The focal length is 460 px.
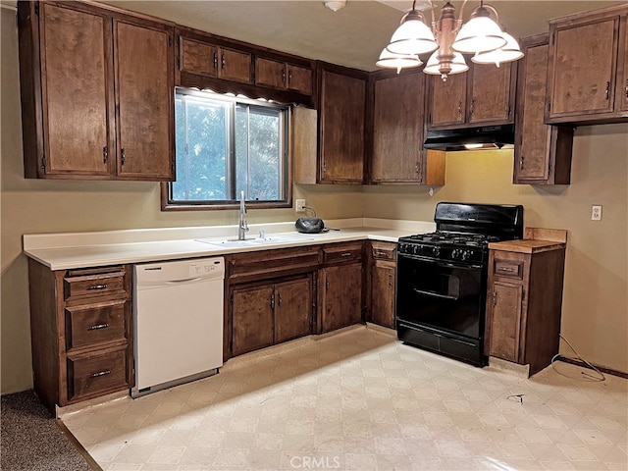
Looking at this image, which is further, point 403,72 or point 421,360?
point 403,72

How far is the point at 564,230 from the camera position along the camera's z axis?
11.7 ft

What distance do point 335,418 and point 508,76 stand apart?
2.79 m

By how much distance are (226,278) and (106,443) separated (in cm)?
125

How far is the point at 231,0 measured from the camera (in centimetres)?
278

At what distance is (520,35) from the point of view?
3424 mm

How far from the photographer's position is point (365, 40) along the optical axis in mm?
3537

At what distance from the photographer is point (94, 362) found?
272cm

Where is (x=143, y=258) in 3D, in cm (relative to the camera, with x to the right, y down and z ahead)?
(-103, 14, 282)

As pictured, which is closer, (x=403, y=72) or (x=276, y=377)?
(x=276, y=377)

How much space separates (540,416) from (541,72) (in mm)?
2330

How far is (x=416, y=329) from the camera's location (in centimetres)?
385

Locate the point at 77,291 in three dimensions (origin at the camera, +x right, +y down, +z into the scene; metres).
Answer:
(-1.33, 0.32, 2.61)

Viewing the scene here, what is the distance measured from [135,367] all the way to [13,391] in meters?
0.87

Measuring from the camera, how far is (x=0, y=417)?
8.81 ft

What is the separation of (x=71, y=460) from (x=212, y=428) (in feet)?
2.26

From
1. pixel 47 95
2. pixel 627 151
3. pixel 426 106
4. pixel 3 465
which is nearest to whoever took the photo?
pixel 3 465

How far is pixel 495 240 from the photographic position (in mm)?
3580

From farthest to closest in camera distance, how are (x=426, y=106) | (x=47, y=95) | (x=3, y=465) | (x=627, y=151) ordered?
(x=426, y=106), (x=627, y=151), (x=47, y=95), (x=3, y=465)

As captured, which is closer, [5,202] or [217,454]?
[217,454]

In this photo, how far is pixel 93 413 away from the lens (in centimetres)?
270

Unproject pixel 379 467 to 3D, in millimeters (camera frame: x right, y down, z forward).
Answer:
(312, 1108, 2217)

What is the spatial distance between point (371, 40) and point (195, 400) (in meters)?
2.85
